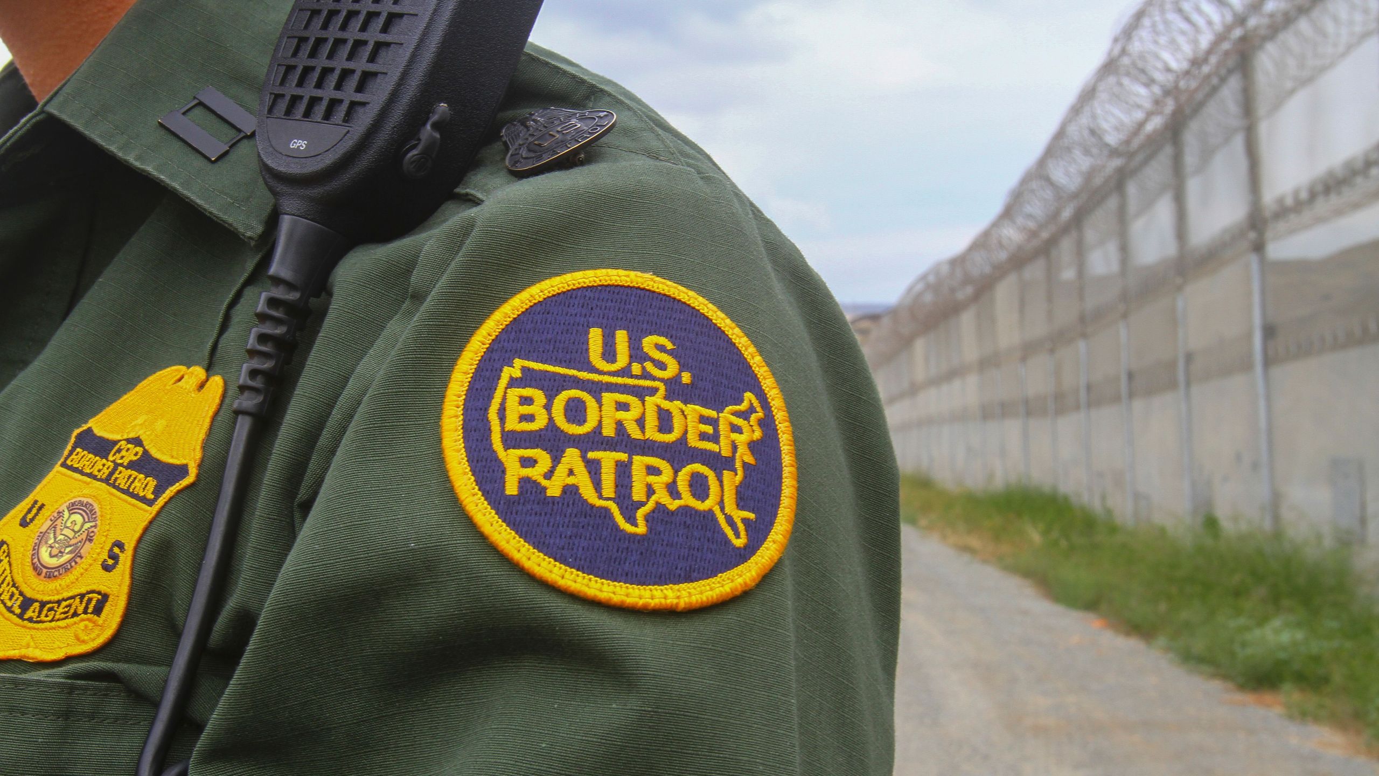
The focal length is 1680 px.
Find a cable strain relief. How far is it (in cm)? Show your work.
Location: (286, 307)
Opposite edges: (245, 413), (316, 224)
Span in pixels = √((316 − 245)² + (413 − 224)²) = 202 px
Physical span ≈ 5.4 cm
Depth = focal length × physical span ÷ span in pixels = 1680 × 5.4 ÷ 202 = 44.9 cm
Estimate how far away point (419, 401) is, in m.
0.40
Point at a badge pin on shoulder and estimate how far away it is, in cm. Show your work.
Location: (553, 138)
Opposite edges: (508, 153), (617, 118)
Span in pixels = √((617 − 508)² + (153 − 118)²) = 114 px
Physical span ≈ 3.1 cm
Depth = focal length × physical span ÷ span in pixels = 1680 × 3.1 ÷ 114 = 45.7 cm
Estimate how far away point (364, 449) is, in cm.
39.4
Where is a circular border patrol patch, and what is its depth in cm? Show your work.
Location: (621, 441)
Opposite edges: (474, 333), (778, 556)
Span in pixels = √((778 − 474)² + (556 − 333)²) = 377 px
Physical span ≈ 8.8 cm
Depth = focal length × physical span ÷ span in pixels = 1680 × 8.8 ÷ 377 = 39.2 cm
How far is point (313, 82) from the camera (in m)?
0.46
